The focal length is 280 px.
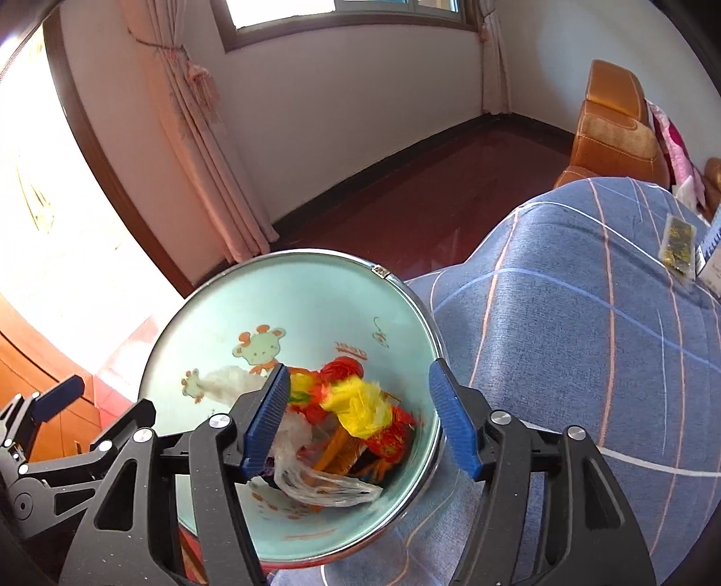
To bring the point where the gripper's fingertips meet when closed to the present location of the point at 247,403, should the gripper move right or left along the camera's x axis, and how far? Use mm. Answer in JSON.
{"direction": "left", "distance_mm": 38}

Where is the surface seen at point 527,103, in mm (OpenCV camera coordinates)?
(1442, -1620, 1596)

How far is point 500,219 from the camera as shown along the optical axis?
44.69 inches

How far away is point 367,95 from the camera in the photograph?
107.8 centimetres

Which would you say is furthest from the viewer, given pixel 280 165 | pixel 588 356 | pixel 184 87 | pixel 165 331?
pixel 280 165

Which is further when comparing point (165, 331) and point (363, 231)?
point (363, 231)

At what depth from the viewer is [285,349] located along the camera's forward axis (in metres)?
0.300

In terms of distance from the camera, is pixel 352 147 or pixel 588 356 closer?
pixel 588 356

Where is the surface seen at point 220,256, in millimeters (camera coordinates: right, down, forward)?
(-542, -155, 1009)

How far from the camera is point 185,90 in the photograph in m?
0.506

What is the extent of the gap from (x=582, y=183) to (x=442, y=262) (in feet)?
2.704

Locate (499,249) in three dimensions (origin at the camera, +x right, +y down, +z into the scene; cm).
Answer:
(10.8, -3.4, 18.8)

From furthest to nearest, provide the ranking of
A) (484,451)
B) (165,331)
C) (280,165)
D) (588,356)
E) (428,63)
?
1. (428,63)
2. (280,165)
3. (165,331)
4. (588,356)
5. (484,451)

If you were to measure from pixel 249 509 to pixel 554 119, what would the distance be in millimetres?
2770

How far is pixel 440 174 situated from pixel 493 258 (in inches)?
58.05

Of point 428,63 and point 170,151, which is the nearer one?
point 170,151

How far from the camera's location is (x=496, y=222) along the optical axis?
1.126m

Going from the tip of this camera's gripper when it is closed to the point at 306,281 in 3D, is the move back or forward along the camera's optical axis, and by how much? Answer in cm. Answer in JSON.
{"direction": "forward", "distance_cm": 10.0}

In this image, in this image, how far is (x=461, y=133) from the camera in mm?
1697

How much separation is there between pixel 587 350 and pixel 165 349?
29.6 centimetres

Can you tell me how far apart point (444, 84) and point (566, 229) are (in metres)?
1.793

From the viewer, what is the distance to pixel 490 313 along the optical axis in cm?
15.1

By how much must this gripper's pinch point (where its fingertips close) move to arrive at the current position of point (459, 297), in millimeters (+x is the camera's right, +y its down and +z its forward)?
(74, -35, 64)

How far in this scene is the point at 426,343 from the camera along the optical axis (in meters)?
0.157

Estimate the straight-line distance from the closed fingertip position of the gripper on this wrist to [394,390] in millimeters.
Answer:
151

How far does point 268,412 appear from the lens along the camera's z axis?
0.086 m

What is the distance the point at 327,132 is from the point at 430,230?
2.047 ft
